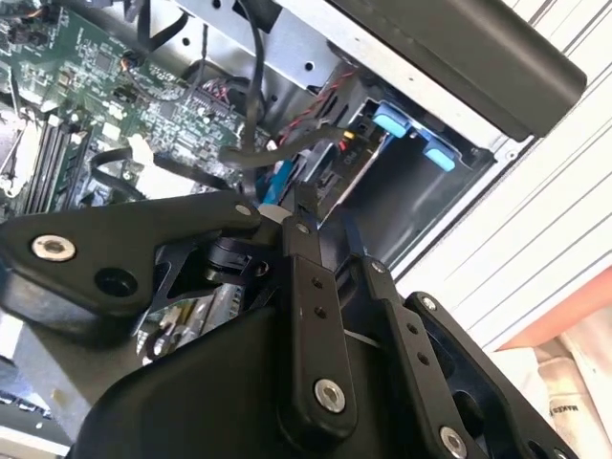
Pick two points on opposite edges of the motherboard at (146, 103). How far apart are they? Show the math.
True size ≈ 17.9 cm
Endpoints: (21, 110), (226, 99)
Size in the image = √((226 − 21)² + (110 − 99)²) = 205 px
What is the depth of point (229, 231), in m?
0.099
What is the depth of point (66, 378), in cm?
6.0
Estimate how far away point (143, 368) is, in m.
0.062
